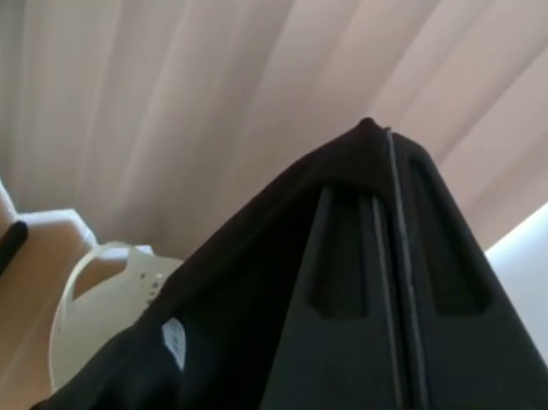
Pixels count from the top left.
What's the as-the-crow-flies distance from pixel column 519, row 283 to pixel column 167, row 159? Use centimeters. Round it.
75 centimeters
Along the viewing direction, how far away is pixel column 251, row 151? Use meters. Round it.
1.04 meters
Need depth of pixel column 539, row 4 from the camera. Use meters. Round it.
0.72 meters
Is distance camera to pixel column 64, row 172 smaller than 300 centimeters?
yes
